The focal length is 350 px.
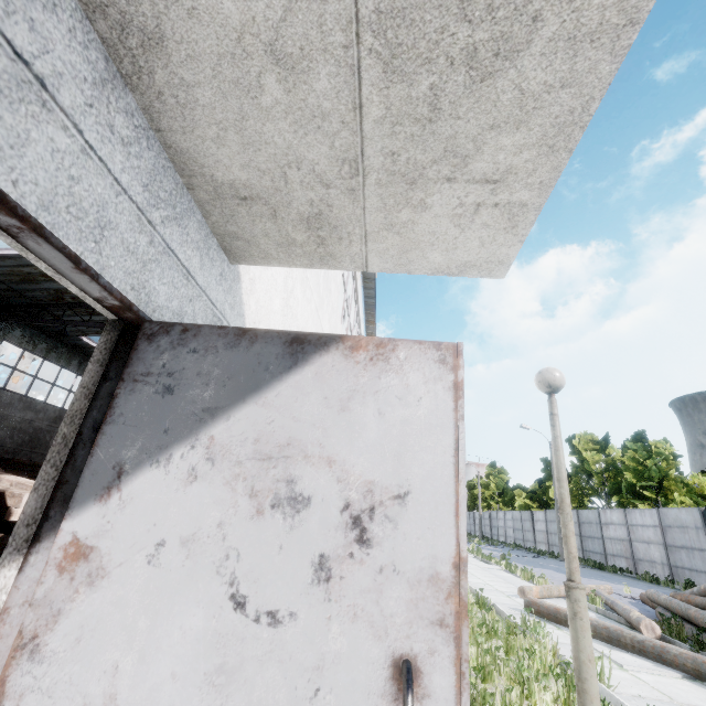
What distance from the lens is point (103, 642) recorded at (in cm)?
92

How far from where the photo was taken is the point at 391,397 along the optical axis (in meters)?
1.14

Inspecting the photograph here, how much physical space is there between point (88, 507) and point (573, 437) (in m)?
39.8

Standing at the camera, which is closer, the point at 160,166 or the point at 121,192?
the point at 121,192

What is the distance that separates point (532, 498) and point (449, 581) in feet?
165

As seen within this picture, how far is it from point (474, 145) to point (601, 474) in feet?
121

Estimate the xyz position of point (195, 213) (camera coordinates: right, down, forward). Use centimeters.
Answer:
(-72, -64, 162)

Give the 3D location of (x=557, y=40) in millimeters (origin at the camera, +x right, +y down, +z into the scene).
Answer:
(543, -830, 937)

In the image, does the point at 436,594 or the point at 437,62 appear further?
the point at 437,62

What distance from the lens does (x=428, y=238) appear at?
1651 millimetres

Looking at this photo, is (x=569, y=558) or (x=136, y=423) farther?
(x=569, y=558)

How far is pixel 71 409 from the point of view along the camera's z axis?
1.27 metres

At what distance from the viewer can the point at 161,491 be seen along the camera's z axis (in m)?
1.07

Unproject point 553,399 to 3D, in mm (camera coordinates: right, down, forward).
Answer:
(2237, 524, 3943)

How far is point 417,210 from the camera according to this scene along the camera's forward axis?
150 cm

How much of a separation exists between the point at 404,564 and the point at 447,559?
0.38 ft

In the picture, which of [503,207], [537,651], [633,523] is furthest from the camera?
[633,523]

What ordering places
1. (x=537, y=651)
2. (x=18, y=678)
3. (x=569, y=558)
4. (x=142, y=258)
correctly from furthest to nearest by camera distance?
(x=537, y=651), (x=569, y=558), (x=142, y=258), (x=18, y=678)

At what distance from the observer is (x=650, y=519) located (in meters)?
20.4

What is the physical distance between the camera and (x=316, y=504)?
1.02 metres

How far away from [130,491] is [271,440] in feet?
1.46

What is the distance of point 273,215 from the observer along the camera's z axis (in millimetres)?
1628

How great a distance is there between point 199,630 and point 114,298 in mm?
1032
